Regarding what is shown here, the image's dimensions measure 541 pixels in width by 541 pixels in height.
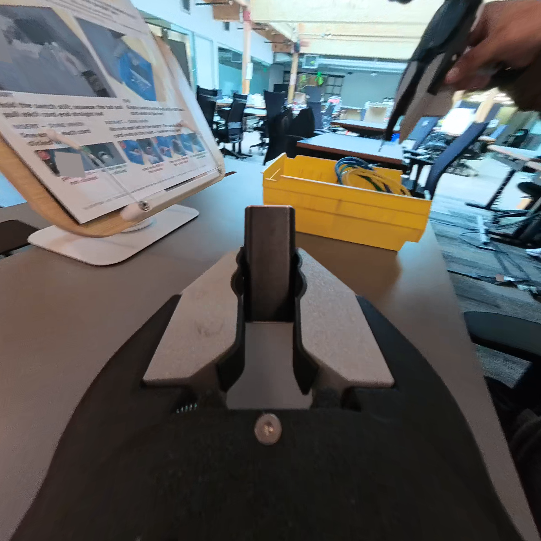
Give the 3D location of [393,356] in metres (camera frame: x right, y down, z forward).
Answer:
(0.038, 0.026, 0.070)

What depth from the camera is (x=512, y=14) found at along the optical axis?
0.264 m

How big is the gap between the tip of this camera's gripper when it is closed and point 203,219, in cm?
34.1

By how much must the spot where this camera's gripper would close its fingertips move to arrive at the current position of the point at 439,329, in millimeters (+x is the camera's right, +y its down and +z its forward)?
(207, 87, 125)

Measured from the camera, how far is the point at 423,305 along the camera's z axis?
310 millimetres

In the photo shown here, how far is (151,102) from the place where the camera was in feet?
1.056

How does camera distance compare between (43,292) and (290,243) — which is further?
(43,292)

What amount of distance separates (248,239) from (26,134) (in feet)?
0.761

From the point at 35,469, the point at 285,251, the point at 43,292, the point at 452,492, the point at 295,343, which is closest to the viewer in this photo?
the point at 452,492

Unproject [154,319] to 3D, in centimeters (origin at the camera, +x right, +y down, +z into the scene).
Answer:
(-4.2, 1.8, 8.2)

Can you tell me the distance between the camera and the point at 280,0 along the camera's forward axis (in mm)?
4997

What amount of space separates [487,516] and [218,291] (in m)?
0.089

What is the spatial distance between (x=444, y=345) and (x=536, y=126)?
733.7 cm

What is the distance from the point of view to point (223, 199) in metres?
0.551

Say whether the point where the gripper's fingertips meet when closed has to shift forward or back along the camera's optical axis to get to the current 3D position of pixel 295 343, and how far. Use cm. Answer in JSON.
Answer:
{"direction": "back", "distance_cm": 7.7}

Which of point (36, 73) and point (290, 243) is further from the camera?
point (36, 73)

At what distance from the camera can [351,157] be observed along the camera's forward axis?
0.496 metres

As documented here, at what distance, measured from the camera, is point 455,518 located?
0.039 metres

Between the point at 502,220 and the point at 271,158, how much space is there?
304.6 cm

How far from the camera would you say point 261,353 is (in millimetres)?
227

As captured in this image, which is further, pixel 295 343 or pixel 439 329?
pixel 439 329

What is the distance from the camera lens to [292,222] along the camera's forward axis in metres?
0.122

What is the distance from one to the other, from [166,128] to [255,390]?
373 mm

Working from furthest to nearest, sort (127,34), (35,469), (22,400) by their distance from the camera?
(127,34) > (22,400) > (35,469)

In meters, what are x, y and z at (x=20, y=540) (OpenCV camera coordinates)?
(-0.043, 0.047, 0.039)

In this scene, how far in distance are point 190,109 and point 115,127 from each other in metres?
0.184

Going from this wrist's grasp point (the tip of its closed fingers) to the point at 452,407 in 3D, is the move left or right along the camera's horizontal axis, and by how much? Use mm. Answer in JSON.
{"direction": "right", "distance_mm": 46}
